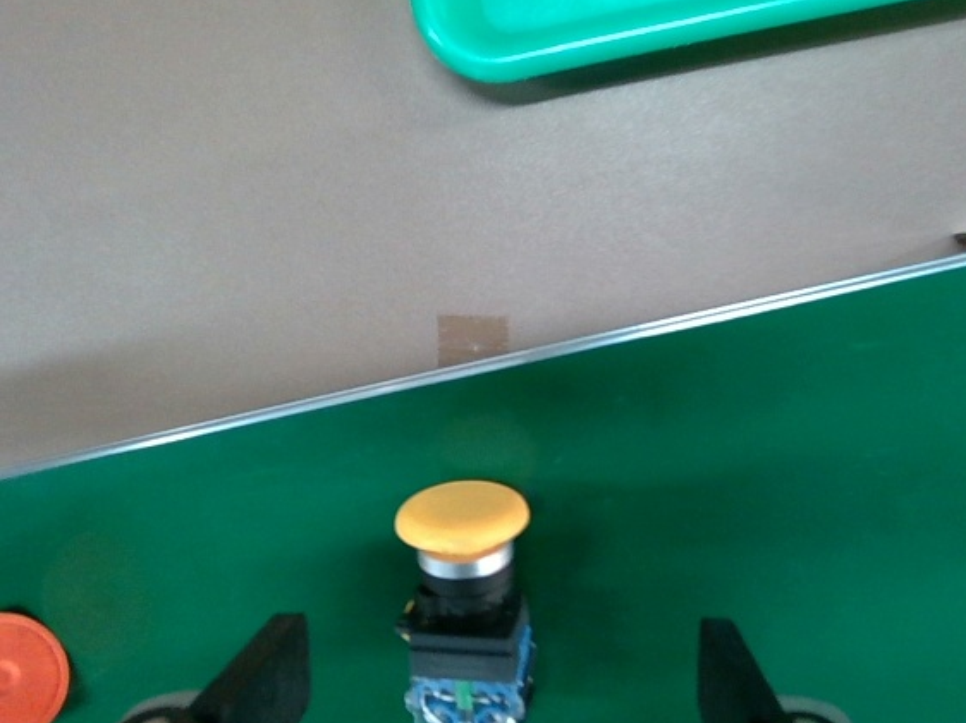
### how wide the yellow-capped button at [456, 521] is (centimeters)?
3.8 centimeters

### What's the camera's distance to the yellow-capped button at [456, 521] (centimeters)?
18.7 centimeters

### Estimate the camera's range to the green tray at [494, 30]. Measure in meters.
0.239 meters

